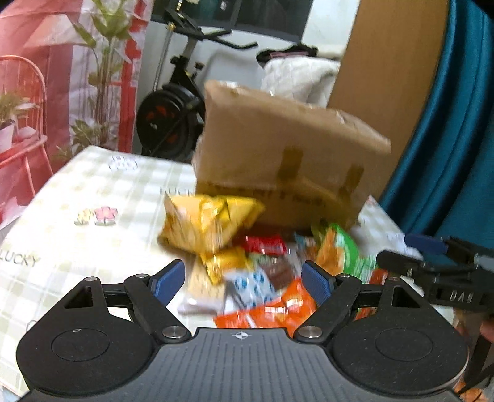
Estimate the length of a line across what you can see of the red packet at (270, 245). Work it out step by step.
Physical span ≈ 6.9 cm
Edges: (243, 245), (286, 245)
Span in the image = 286 - 243 = 43 px
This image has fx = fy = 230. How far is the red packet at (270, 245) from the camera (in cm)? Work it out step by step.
Depth = focal length × physical span / span in the image = 230 × 6.9 / 43 = 36.9 cm
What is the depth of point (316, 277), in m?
0.115
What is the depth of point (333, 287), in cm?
9.8
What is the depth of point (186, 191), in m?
0.454
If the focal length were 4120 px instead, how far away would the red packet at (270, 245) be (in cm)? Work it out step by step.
Depth = focal length × physical span / span in the image = 4120 × 6.9 / 43 = 661.1 cm
